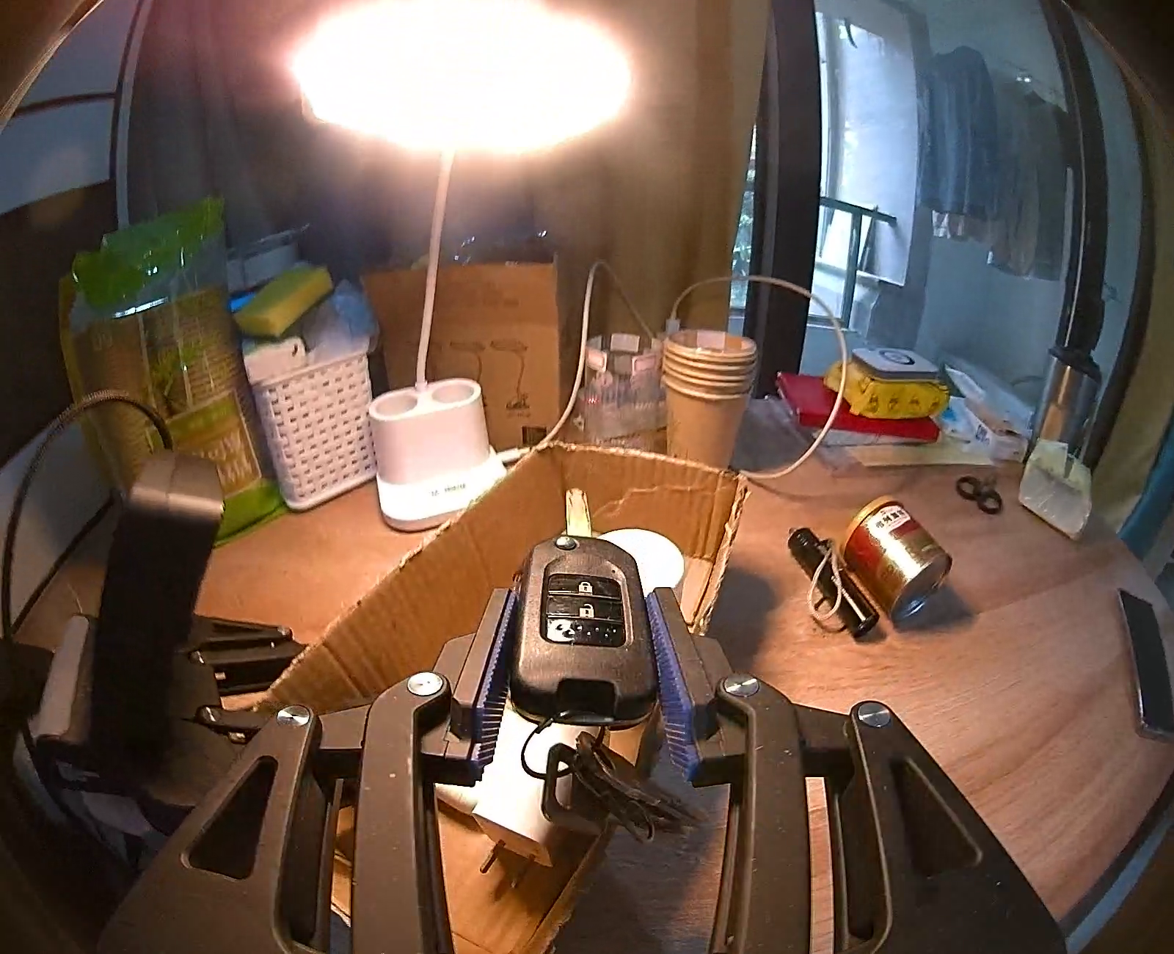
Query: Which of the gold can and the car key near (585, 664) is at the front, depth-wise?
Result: the car key
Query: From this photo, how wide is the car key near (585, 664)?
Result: approximately 3.0 cm
